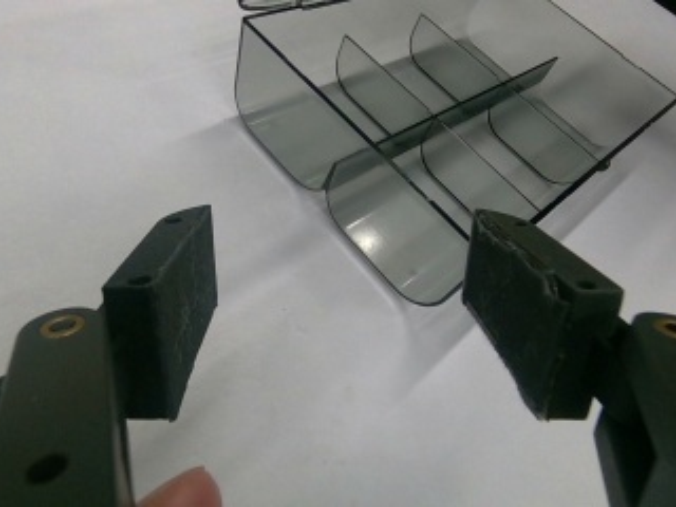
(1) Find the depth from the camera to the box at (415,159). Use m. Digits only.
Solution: 0.217
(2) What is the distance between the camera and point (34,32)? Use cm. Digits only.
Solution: 19.2
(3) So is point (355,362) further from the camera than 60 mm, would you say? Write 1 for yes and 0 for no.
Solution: 1
